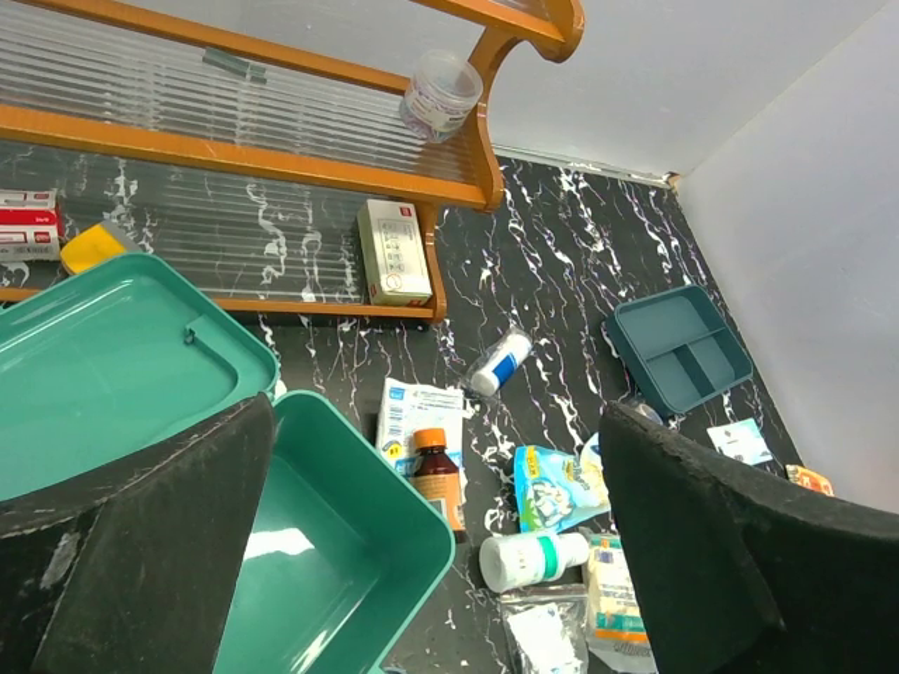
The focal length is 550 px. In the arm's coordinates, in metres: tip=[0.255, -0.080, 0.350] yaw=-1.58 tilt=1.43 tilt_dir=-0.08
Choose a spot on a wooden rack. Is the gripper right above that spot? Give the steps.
Wooden rack: at (58, 113)
Going straight down, the gripper lands at: (234, 573)
Error right in the picture ≈ -0.181 m
Error up in the picture ≈ 0.242 m
Picture right, in the arm's axes = (cos(yaw), sin(yaw)) = (cos(-1.58), sin(-1.58)) = (-0.009, -1.000)
Picture up, in the arm's axes = (-sin(yaw), cos(yaw)) = (1.000, -0.009)
Move = error right × picture right + error up × picture up = -0.181 × (-0.009, -1.000) + 0.242 × (1.000, -0.009) = (0.244, 0.179) m
Target = tip + move = (0.255, -0.080) + (0.244, 0.179) = (0.499, 0.099) m
Length of the move = √(0.244² + 0.179²) = 0.303 m
Lined up (within 0.02 m)? 0.303 ≥ 0.02, so no
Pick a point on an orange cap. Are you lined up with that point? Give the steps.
Orange cap: at (429, 435)
Going straight down, the gripper lands at: (234, 573)
Error right in the picture ≈ 0.135 m
Error up in the picture ≈ 0.118 m
Picture right, in the arm's axes = (cos(yaw), sin(yaw)) = (cos(-1.58), sin(-1.58)) = (-0.009, -1.000)
Picture up, in the arm's axes = (-sin(yaw), cos(yaw)) = (1.000, -0.009)
Move = error right × picture right + error up × picture up = 0.135 × (-0.009, -1.000) + 0.118 × (1.000, -0.009) = (0.117, -0.136) m
Target = tip + move = (0.255, -0.080) + (0.117, -0.136) = (0.372, -0.216) m
Length of the move = √(0.117² + (-0.136)²) = 0.179 m
Lined up (within 0.02 m)? 0.179 ≥ 0.02, so no
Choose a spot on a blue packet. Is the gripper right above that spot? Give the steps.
Blue packet: at (559, 487)
Going straight down, the gripper lands at: (234, 573)
Error right in the picture ≈ 0.287 m
Error up in the picture ≈ 0.098 m
Picture right, in the arm's axes = (cos(yaw), sin(yaw)) = (cos(-1.58), sin(-1.58)) = (-0.009, -1.000)
Picture up, in the arm's axes = (-sin(yaw), cos(yaw)) = (1.000, -0.009)
Move = error right × picture right + error up × picture up = 0.287 × (-0.009, -1.000) + 0.098 × (1.000, -0.009) = (0.095, -0.288) m
Target = tip + move = (0.255, -0.080) + (0.095, -0.288) = (0.350, -0.368) m
Length of the move = √(0.095² + (-0.288)²) = 0.303 m
Lined up (within 0.02 m)? 0.303 ≥ 0.02, so no
